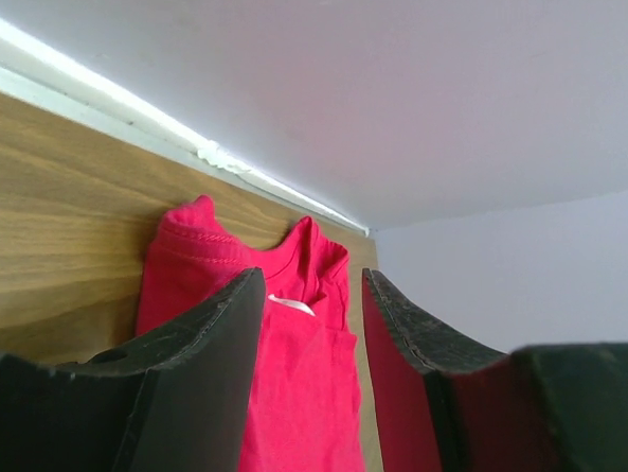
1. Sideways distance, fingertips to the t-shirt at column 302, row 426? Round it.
Left by 0.01 m
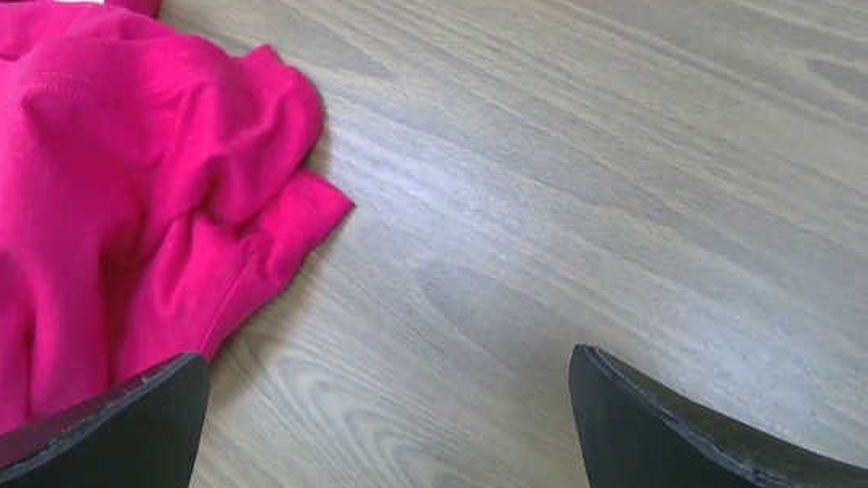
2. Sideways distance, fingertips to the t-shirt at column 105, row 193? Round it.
Left by 0.12 m
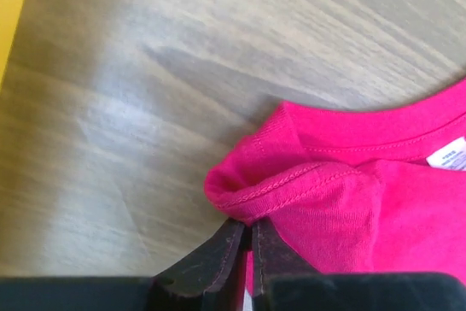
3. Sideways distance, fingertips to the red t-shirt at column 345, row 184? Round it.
Right by 0.04 m
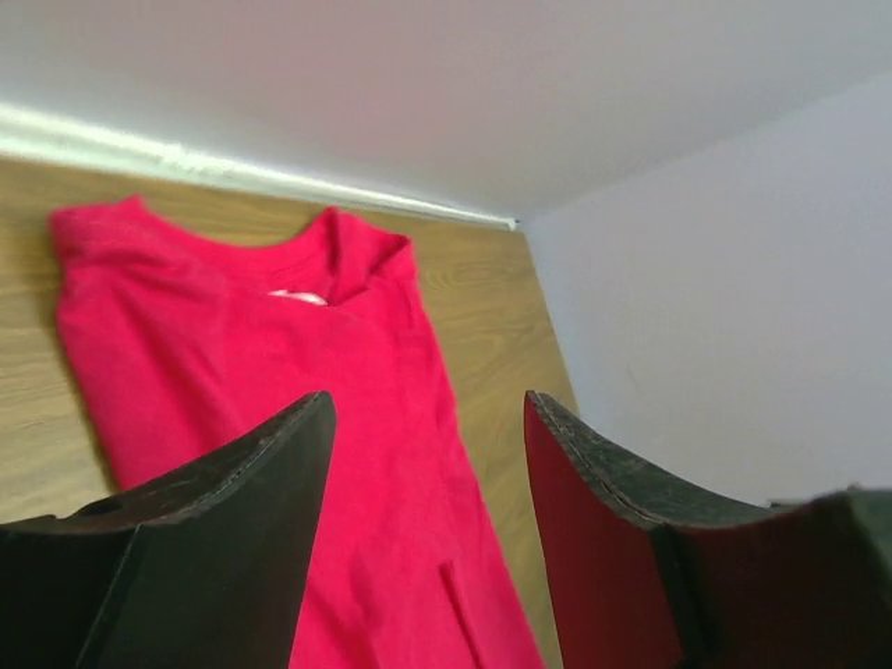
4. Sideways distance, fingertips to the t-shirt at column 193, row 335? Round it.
Left by 0.12 m
